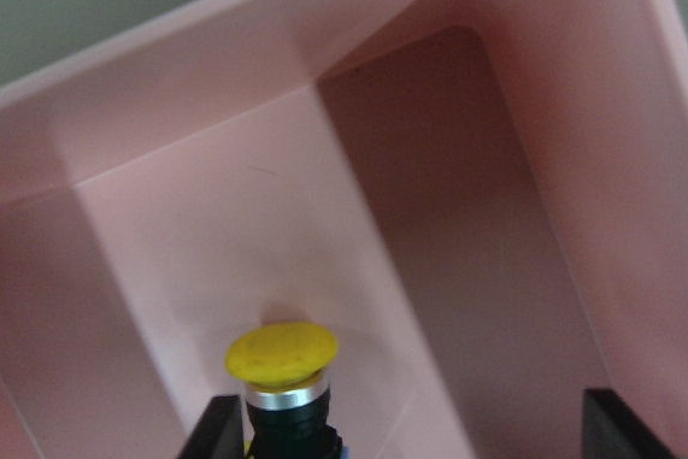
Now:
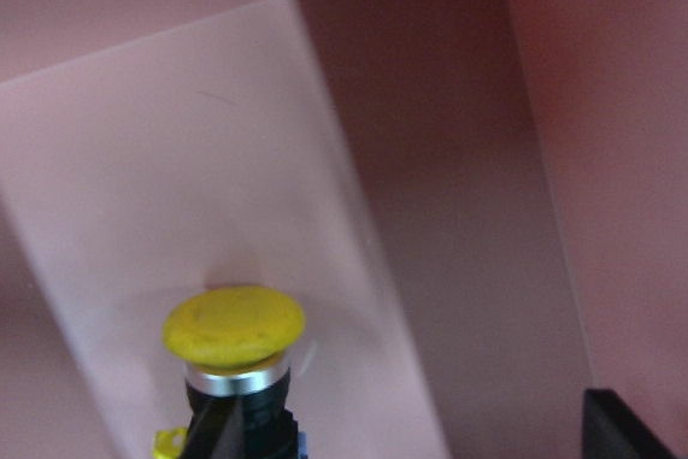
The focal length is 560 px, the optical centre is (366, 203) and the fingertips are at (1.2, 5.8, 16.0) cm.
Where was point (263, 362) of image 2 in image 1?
[304, 381]
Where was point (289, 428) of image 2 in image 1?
[332, 439]
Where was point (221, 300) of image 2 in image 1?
[271, 333]
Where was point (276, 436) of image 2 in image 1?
[320, 446]
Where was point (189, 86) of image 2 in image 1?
[240, 163]
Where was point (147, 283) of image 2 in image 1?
[216, 322]
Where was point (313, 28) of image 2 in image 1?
[333, 109]
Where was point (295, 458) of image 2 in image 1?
out of view
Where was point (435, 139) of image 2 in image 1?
[444, 191]
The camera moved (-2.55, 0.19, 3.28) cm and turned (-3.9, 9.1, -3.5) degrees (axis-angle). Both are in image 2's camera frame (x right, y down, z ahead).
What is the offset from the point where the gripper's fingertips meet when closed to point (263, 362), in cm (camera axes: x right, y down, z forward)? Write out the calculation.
Match in image 1: (304, 381)
Lens distortion: small
With the camera's turn undone = (304, 381) rotated by (3.9, -9.1, 3.5) degrees = (204, 338)
Disparity in x = 204 − 263 = -59 px
Pixels from centre = 204 − 366 = -162 px
Depth = (focal length × move right − pixels from centre × move ahead) ÷ disparity = (560 × (-2.55) − (-162) × 3.28) ÷ (-59) = (-1428 − (-531.36)) ÷ (-59) = -896.64 ÷ (-59) = 15.2 cm
Right of the camera = (x − centre x) × depth ÷ focal length = (263 − 366) × 15.2 ÷ 560 = -2.8 cm
Down from the camera = (y − centre y) × depth ÷ focal length = (362 − 203) × 15.2 ÷ 560 = 4.3 cm
From the fingertips = (right, down, depth) − fingertips = (-2.8, 4.3, 15.2) − (1.2, 5.8, 16.0) = (-4.0, -1.5, -0.8) cm
Between the fingers? maybe
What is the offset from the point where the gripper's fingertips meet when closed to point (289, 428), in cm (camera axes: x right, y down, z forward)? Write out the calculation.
Match in image 1: (332, 439)
Lens distortion: small
With the camera's turn undone = (332, 439) rotated by (3.9, -9.1, 3.5) degrees = (230, 395)
Disparity in x = 230 − 289 = -59 px
Pixels from centre = 230 − 366 = -136 px
Depth = (focal length × move right − pixels from centre × move ahead) ÷ disparity = (560 × (-2.55) − (-136) × 3.28) ÷ (-59) = (-1428 − (-446.08)) ÷ (-59) = -981.92 ÷ (-59) = 16.6 cm
Right of the camera = (x − centre x) × depth ÷ focal length = (289 − 366) × 16.6 ÷ 560 = -2.3 cm
Down from the camera = (y − centre y) × depth ÷ focal length = (428 − 203) × 16.6 ÷ 560 = 6.7 cm
From the fingertips = (right, down, depth) − fingertips = (-2.3, 6.7, 16.6) − (1.2, 5.8, 16.0) = (-3.5, 0.9, 0.6) cm
Between the fingers? maybe
